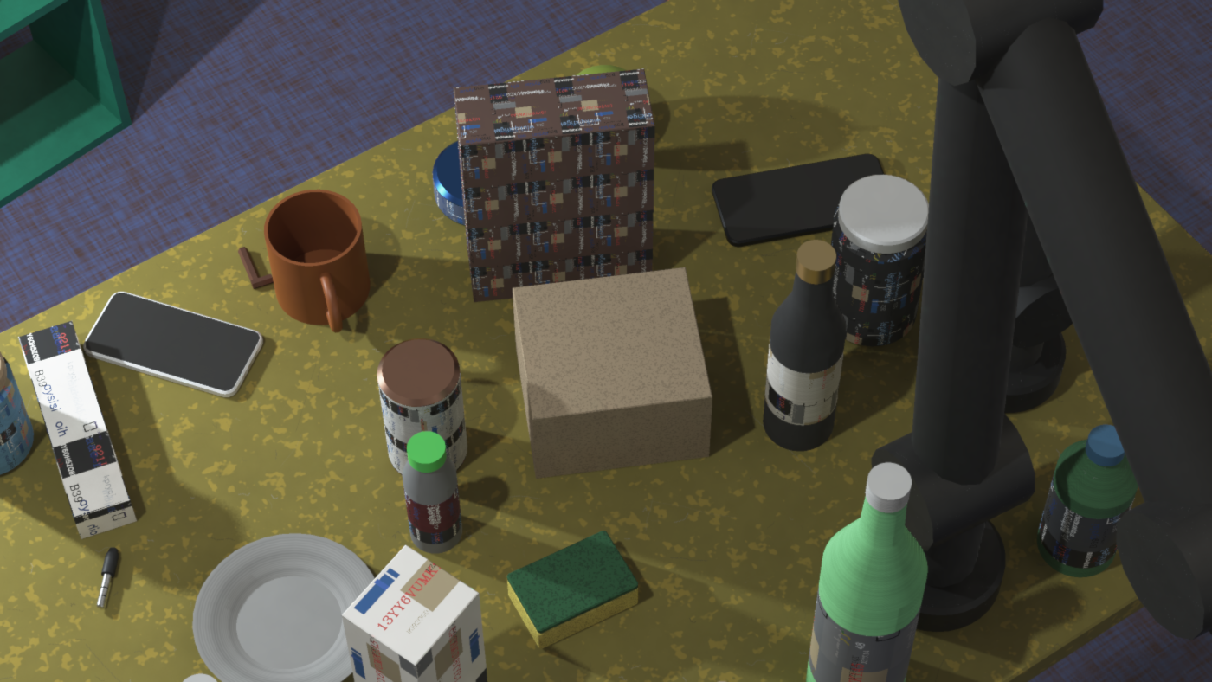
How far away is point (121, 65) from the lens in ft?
10.266

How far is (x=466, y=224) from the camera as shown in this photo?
2044 millimetres

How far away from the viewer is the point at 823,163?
2.168 m

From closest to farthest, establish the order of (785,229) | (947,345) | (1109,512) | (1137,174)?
(947,345) → (1109,512) → (785,229) → (1137,174)

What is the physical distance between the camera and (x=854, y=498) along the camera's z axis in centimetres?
197.0

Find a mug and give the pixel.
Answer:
[316,241]

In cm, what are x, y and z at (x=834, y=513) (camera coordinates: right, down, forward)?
(18.8, 14.2, 196.2)

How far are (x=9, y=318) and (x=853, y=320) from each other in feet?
4.171

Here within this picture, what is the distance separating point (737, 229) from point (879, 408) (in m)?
0.219

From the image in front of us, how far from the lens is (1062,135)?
4.620ft

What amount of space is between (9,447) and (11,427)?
23 millimetres

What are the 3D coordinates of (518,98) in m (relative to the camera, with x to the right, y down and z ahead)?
(-0.072, -0.198, 1.943)

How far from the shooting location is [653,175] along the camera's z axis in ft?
6.486

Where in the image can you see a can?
[422, 398]

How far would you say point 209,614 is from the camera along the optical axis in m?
1.895

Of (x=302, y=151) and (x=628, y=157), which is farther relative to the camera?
(x=302, y=151)

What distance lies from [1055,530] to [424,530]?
503 mm

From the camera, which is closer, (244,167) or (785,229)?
(785,229)

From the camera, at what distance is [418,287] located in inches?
82.61
